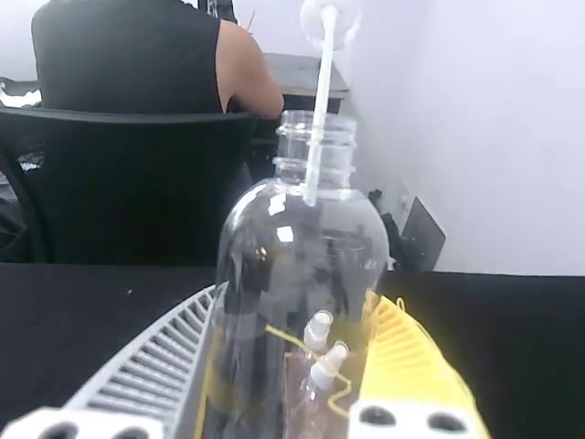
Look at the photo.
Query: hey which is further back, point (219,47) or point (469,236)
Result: Point (469,236)
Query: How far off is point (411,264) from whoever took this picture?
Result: 169.7 centimetres
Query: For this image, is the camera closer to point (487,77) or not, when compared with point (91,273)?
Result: No
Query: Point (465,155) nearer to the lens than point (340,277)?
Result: No
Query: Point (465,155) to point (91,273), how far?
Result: 109.5 centimetres
